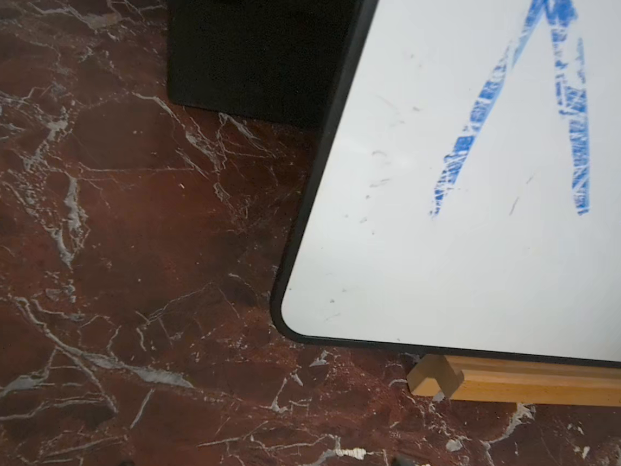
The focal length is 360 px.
[request] What distance is the spot at (333, 279) from the camera at, in cm?
[reply] 17.8cm
[request] whether the spot at (95, 249) is farther from the viewer than the spot at (355, 236)
Return a boolean.
[reply] True
[request] Straight-line distance, the spot at (333, 279) to the spot at (365, 397), in cm?
[reply] 11.1cm
